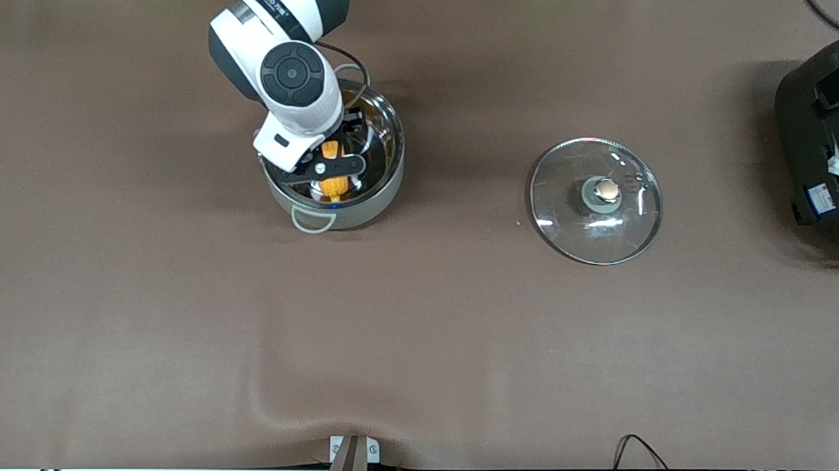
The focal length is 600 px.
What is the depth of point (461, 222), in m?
1.081
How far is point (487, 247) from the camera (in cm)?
106.3
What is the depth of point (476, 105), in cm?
115.9
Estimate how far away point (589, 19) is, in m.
1.223
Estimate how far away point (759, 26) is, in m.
1.209
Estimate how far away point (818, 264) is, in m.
1.045
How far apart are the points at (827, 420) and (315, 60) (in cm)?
100.3
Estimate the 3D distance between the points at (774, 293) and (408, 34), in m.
0.798
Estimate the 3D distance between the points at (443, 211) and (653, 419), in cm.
46.9
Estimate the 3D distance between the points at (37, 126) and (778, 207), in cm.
138.6
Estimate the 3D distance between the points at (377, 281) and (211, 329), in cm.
29.7
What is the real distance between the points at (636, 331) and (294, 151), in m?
0.673
